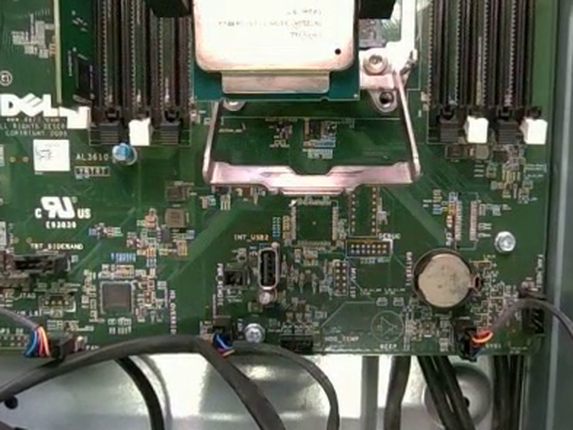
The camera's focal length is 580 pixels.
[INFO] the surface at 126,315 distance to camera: 22.0 cm.
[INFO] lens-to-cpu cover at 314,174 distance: 21.4 cm.
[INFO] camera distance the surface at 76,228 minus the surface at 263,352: 3.1 cm.
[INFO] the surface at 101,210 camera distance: 21.8 cm.
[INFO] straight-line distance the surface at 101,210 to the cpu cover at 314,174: 8.0 cm.
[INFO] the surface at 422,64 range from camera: 20.9 cm.
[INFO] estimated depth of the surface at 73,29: 19.3 cm.
